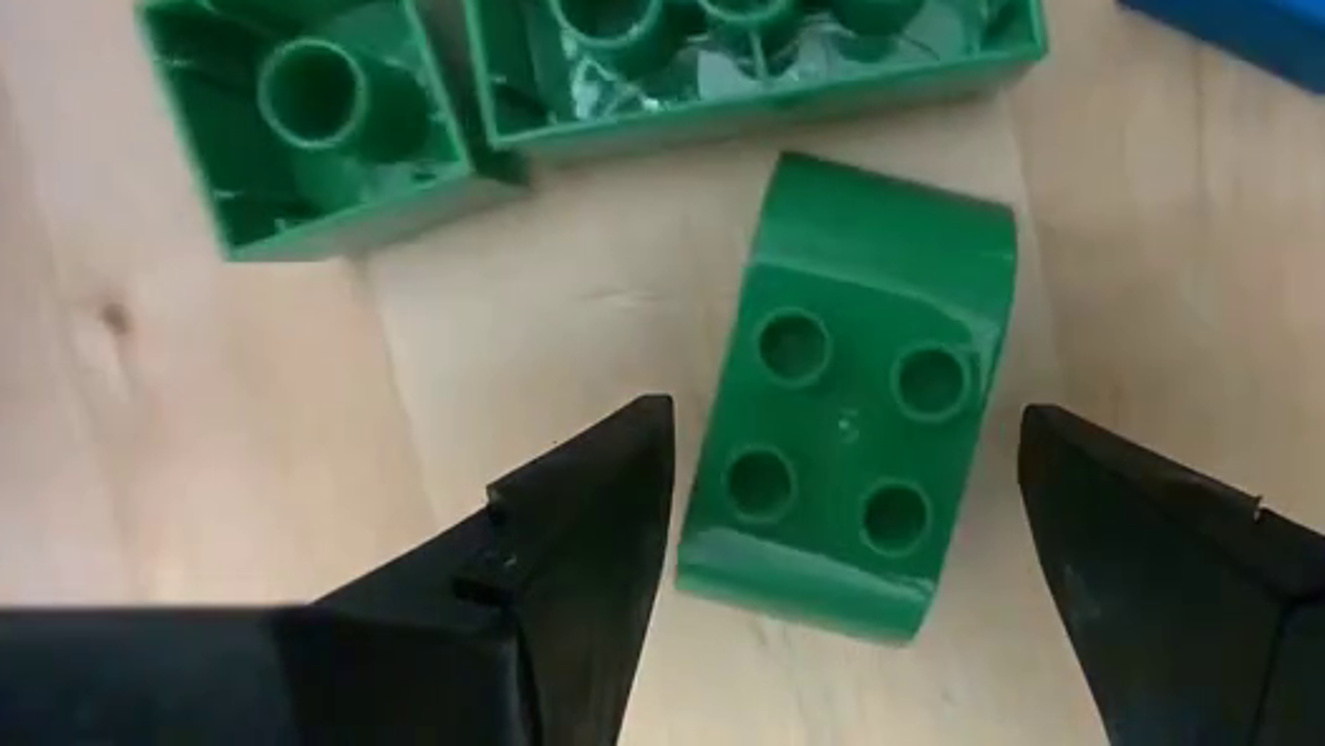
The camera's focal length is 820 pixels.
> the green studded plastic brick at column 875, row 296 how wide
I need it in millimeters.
32 mm
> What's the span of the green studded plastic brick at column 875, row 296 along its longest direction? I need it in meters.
0.058 m
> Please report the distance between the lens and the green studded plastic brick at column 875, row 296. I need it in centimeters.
10.1 cm
